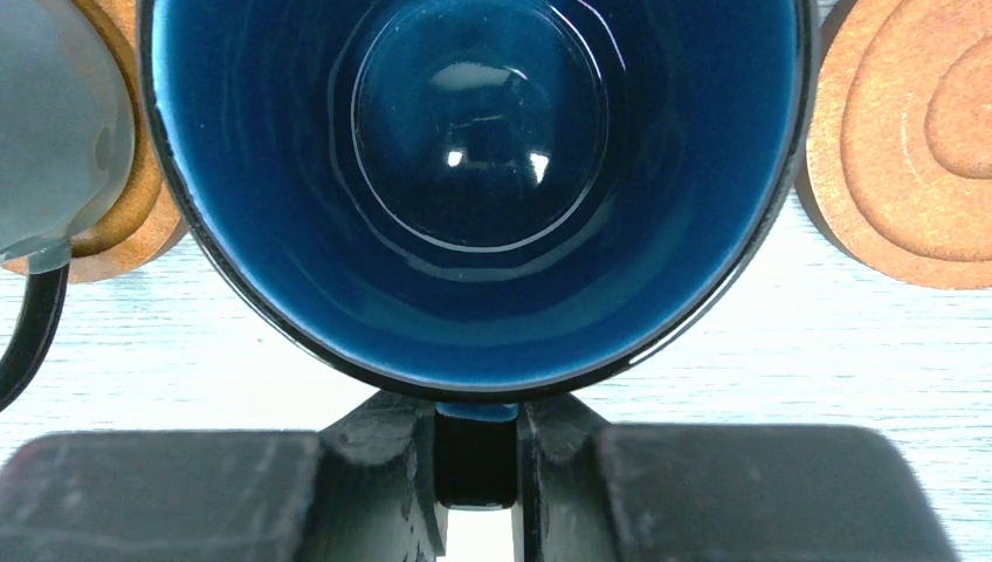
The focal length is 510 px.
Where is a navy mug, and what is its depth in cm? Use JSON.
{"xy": [480, 176], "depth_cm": 14.6}
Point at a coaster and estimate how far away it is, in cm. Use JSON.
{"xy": [900, 134], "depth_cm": 14.5}
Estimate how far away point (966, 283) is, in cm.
15.7
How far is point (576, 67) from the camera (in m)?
0.136
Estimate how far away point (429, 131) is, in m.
0.143
